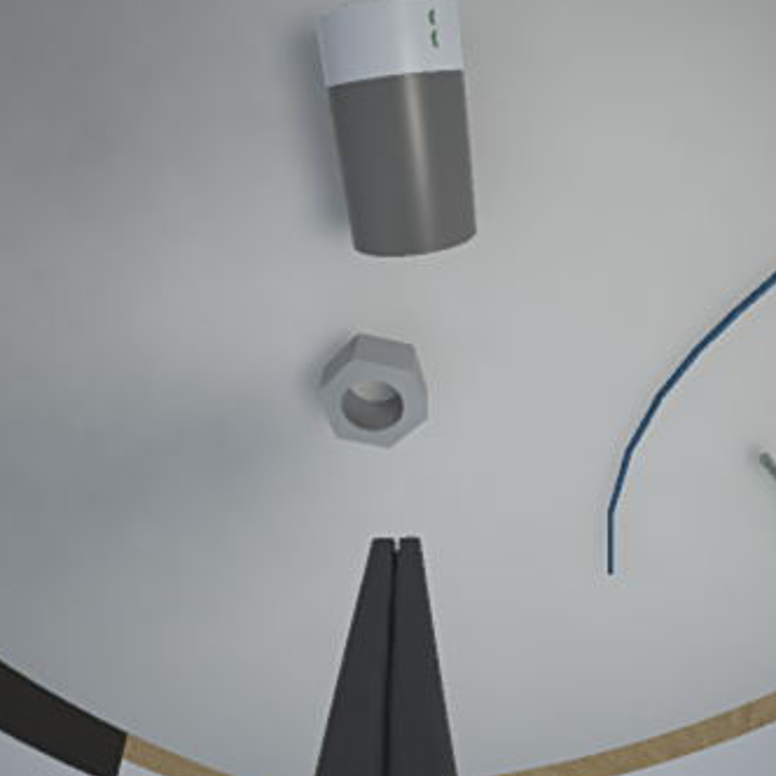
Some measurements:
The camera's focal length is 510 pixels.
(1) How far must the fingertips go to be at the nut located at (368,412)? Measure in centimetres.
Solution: 7.0
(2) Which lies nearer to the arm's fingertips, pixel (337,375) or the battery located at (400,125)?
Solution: pixel (337,375)
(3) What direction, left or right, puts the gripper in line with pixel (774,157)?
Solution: right
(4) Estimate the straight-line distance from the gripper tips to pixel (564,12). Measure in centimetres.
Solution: 14.8
